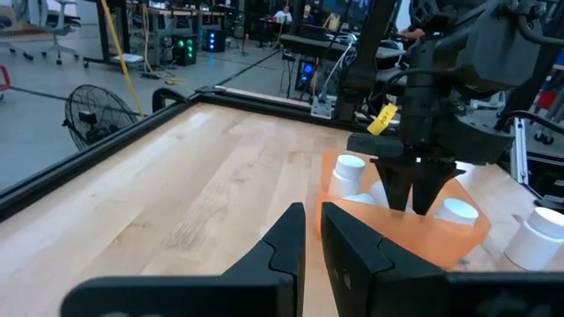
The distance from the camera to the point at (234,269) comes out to 0.06 meters.
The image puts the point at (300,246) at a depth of 0.07 meters.
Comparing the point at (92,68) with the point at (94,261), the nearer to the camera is the point at (94,261).
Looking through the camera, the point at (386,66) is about 1.17 meters away.
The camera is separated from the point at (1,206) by 0.29 meters.
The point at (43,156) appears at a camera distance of 1.86 meters.
